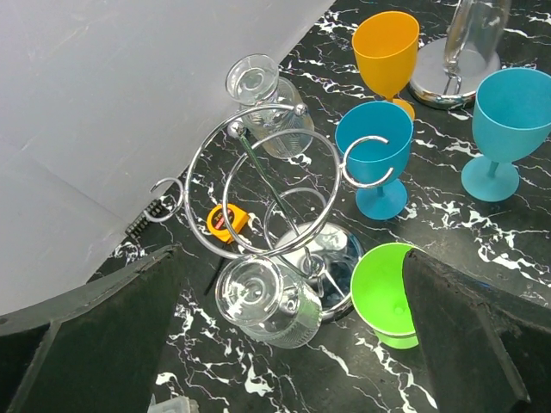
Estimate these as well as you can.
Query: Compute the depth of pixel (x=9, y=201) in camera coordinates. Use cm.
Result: Approx. 50.5 centimeters
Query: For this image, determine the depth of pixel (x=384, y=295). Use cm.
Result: Approx. 38.0 centimeters
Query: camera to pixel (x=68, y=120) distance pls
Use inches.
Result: Approx. 20.2 inches
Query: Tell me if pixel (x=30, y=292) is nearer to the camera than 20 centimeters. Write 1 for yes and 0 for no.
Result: 0
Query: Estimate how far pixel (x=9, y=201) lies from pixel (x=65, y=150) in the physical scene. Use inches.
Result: Approx. 3.8 inches
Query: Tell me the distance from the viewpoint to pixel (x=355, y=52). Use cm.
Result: Approx. 47.1 centimeters
